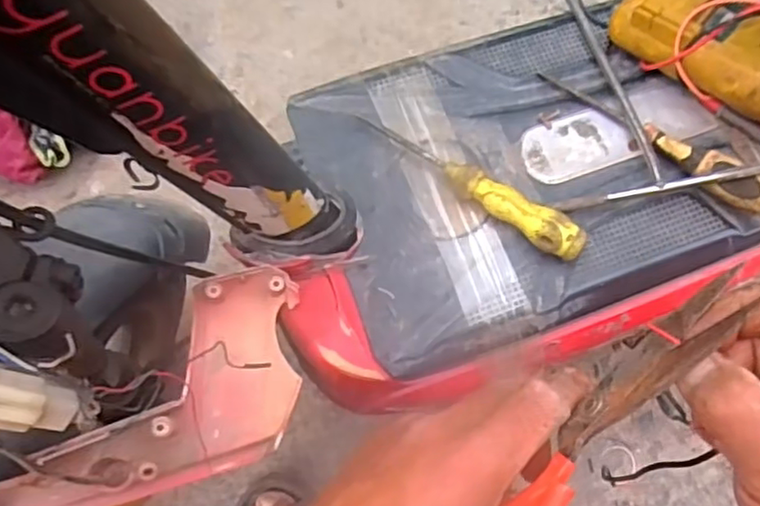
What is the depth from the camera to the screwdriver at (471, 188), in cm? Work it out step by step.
Edges: (358, 117), (573, 259)
Real size across the line of sight ~ 19.8 cm
Apparent size = sqrt((573 - 358)**2 + (259 - 117)**2) = 258 px
Focal length ~ 630 px
Depth = focal length * real size / apparent size = 630 * 19.8 / 258 = 48.3 cm
